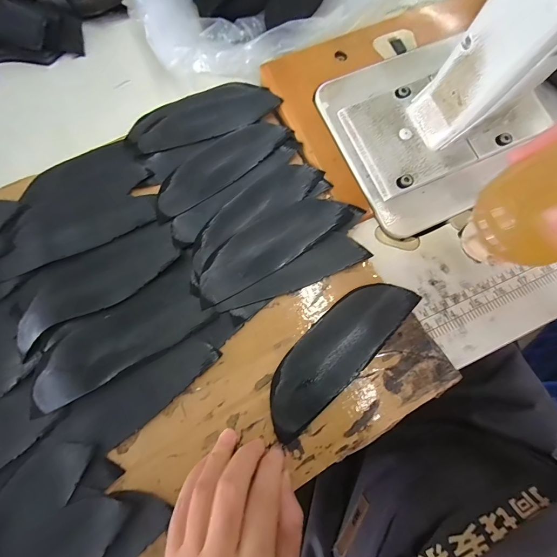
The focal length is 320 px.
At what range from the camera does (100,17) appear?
381mm

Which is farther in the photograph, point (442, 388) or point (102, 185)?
point (102, 185)

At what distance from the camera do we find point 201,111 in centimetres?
33.0

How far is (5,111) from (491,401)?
2.196ft

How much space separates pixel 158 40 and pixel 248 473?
0.404 meters

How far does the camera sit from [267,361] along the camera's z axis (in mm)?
254

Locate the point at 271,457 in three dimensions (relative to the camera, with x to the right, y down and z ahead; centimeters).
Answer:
(-0.5, 12.3, 21.8)

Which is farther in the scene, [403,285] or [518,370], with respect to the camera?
[518,370]

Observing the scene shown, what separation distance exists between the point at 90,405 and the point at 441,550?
294 millimetres

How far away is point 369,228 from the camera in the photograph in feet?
0.980

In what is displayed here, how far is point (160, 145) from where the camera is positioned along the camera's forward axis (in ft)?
1.042

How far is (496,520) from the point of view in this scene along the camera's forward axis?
256 mm

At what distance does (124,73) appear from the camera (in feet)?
1.197

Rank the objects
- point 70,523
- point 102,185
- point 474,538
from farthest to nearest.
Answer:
point 102,185, point 474,538, point 70,523

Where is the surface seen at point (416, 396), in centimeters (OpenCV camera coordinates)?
(10.7, 9.2, 24.7)

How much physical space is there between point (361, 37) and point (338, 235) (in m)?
0.228

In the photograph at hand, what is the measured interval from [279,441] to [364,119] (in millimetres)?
293

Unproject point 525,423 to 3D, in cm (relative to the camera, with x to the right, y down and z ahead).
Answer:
(29.4, 17.3, 38.0)

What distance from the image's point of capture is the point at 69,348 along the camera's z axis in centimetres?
24.5

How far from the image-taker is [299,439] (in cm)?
23.8

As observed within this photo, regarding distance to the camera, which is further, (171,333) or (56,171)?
(56,171)

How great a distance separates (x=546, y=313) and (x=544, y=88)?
0.783 feet

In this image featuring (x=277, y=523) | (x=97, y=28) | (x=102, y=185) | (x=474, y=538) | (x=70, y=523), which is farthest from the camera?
(x=97, y=28)
